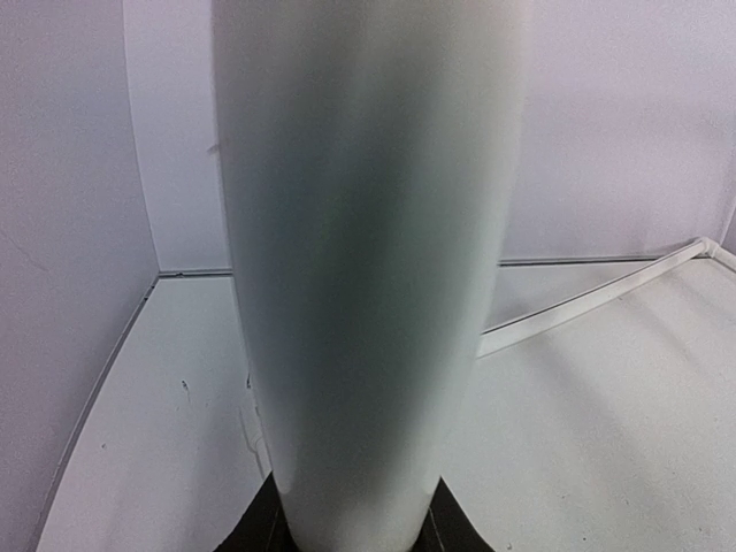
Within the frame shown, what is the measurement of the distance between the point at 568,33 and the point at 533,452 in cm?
52.0

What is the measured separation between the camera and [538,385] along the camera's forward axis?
0.340m

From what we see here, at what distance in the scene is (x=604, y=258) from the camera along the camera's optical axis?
612 millimetres

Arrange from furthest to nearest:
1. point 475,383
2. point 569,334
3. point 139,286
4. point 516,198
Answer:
point 516,198, point 139,286, point 569,334, point 475,383

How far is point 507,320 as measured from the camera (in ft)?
1.403

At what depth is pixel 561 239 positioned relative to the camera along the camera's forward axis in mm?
587

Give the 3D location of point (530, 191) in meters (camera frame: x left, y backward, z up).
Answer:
(-0.258, -0.539, 0.116)

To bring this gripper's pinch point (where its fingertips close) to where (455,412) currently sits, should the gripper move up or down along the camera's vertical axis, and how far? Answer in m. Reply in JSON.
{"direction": "down", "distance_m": 0.069}

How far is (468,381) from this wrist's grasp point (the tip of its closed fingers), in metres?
0.277

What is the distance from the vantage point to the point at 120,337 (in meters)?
0.396

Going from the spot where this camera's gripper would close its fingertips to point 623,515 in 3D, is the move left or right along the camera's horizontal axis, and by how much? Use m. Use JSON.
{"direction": "right", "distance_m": 0.202}

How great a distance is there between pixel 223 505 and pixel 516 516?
0.688 feet

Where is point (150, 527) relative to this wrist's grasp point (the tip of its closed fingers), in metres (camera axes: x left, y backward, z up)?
(0.148, -0.115, -0.131)

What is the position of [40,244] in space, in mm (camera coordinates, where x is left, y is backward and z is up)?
(274, -261, 21)

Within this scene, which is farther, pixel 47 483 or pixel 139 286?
pixel 139 286

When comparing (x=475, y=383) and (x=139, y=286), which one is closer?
(x=475, y=383)

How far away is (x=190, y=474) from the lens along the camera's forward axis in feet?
0.831

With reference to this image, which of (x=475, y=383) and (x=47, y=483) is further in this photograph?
(x=475, y=383)

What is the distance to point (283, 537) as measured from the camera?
57 mm

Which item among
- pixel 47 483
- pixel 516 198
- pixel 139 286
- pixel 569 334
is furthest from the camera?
pixel 516 198

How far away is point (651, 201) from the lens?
0.570 m

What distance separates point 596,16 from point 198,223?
0.645 m

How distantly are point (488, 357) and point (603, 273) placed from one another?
0.998ft

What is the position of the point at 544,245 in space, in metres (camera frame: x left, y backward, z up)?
(-0.304, -0.589, 0.038)

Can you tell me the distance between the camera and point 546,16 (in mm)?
410

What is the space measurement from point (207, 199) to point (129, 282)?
151 millimetres

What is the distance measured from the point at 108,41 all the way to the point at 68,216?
214mm
